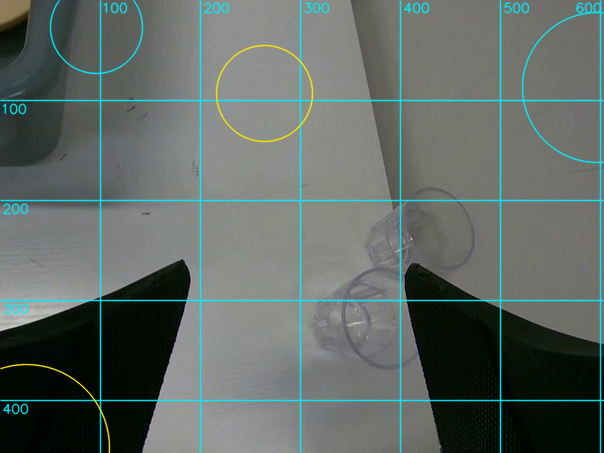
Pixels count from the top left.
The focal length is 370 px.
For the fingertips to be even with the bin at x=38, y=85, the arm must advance 11.1 cm.
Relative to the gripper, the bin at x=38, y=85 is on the left.
